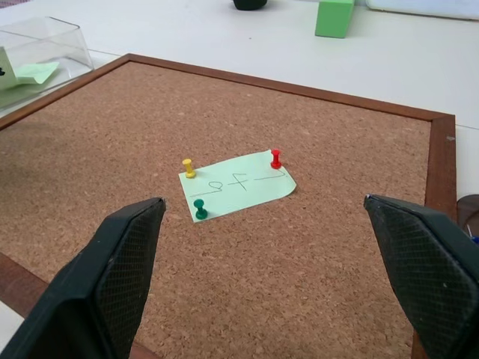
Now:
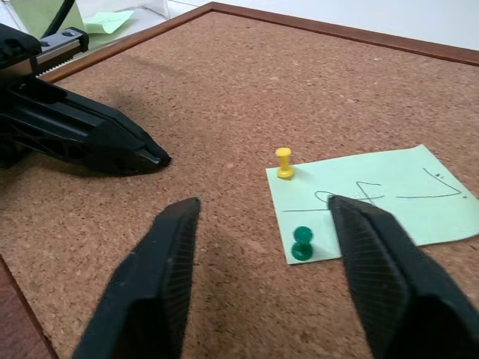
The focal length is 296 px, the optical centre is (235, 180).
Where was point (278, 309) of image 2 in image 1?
[190, 244]
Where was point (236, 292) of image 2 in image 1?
[165, 241]
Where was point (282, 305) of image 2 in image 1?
[192, 242]
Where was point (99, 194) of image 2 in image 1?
[66, 205]
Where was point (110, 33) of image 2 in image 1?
[41, 83]
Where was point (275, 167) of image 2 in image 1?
[184, 172]
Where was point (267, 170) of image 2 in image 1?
[179, 174]
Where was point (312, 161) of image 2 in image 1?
[207, 165]
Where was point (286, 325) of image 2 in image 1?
[194, 251]
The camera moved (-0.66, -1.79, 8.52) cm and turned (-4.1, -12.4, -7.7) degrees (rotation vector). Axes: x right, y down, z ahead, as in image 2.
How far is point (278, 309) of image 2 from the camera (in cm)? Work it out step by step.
Same point in image 1: (190, 244)
Lens distortion: small
With the camera's turn undone = (190, 244) rotated by (4.1, 12.4, 7.7) degrees = (248, 219)
Parallax in y = 219 - 309 = -90 px
Pixels from centre = 219 - 180 = 39 px
Depth = (focal length × move down - pixels from centre × move ahead) / parallax = (296 × (-1.79) - 39 × 8.52) / (-90) = (-529.84 - 332.28) / (-90) = -862.12 / (-90) = 9.6 cm
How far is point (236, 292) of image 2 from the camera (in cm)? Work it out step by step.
Same point in image 1: (165, 241)
Lens distortion: small
With the camera's turn undone = (165, 241) rotated by (4.1, 12.4, 7.7) degrees = (225, 212)
Parallax in y = 212 - 292 = -80 px
Pixels from centre = 212 - 180 = 32 px
Depth = (focal length × move down - pixels from centre × move ahead) / parallax = (296 × (-1.79) - 32 × 8.52) / (-80) = (-529.84 - 272.64) / (-80) = -802.48 / (-80) = 10.0 cm
